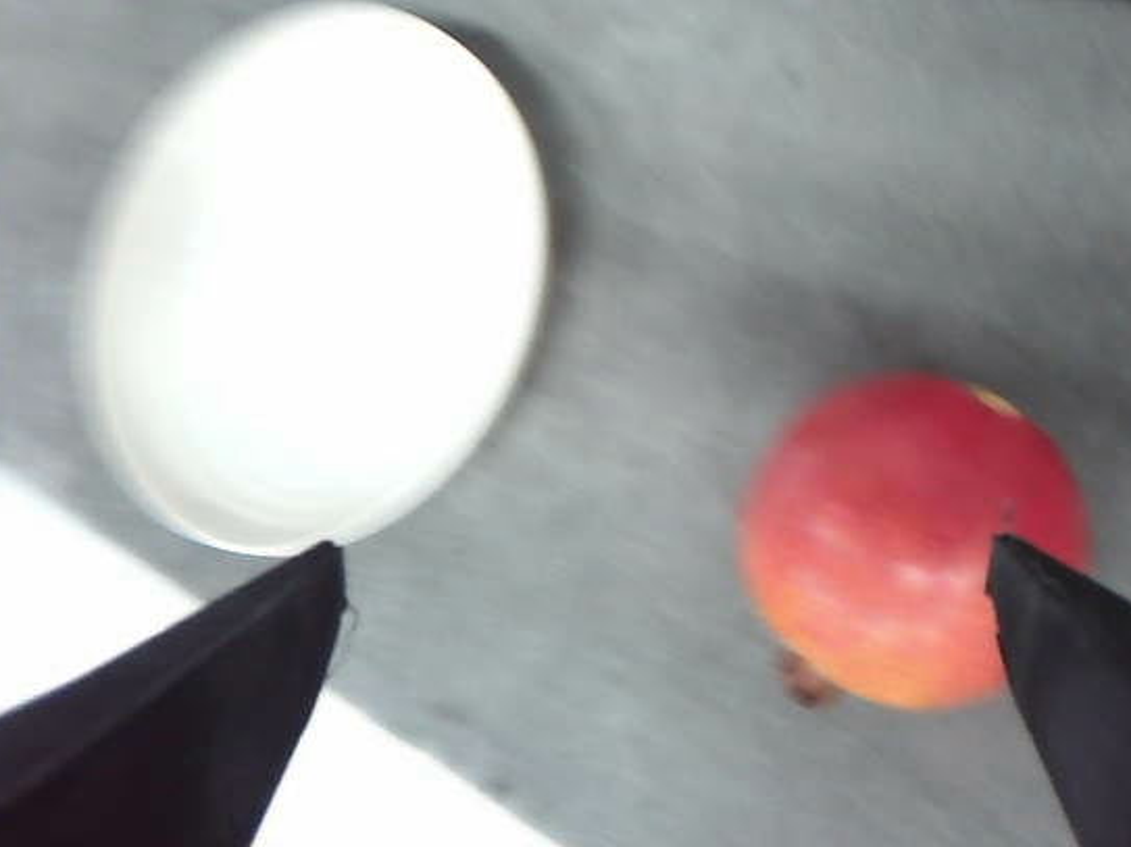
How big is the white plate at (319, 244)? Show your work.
Actual span ≈ 20.0 cm
Edge pixels: (211, 542), (416, 18)
Span in the image = √((416 − 211)² + (542 − 18)²) = 563 px
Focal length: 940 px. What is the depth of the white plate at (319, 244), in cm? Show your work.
Depth = focal length × actual span / span in the image = 940 × 20.0 / 563 = 33.4 cm
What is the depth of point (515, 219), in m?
0.33
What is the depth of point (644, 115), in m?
0.33
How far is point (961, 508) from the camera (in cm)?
21.0
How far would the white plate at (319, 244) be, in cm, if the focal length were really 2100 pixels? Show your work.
Depth = focal length × actual span / span in the image = 2100 × 20.0 / 563 = 74.6 cm
